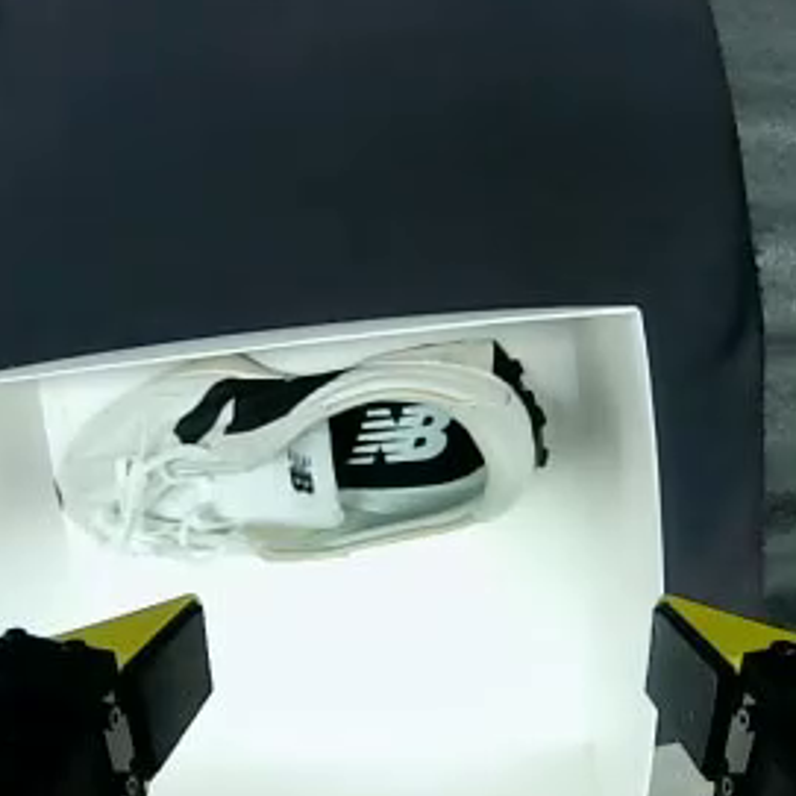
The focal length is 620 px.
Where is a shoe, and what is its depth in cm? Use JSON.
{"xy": [233, 453], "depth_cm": 29.1}
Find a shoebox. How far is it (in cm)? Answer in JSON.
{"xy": [421, 726], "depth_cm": 37.9}
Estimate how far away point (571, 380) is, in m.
0.350
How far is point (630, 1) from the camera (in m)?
0.325
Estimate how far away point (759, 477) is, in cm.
34.8
